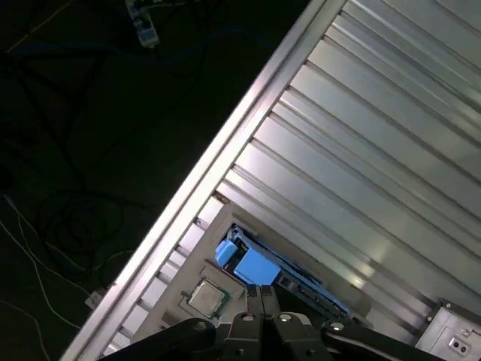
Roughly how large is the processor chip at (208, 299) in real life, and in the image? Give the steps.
Physical span ~ 3.7 cm
Edge pixels: (193, 290), (220, 307)
Span in the image = sqrt((220 - 193)**2 + (307 - 290)**2) = 32 px
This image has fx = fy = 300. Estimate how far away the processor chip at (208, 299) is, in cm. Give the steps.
Depth = focal length * physical span / span in the image = 300 * 3.7 / 32 = 34.7 cm
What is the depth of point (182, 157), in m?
1.19
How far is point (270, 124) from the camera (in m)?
0.37
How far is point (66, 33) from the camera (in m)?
1.17
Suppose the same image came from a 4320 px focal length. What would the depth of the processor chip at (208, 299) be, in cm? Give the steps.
Depth = focal length * physical span / span in the image = 4320 * 3.7 / 32 = 499.5 cm
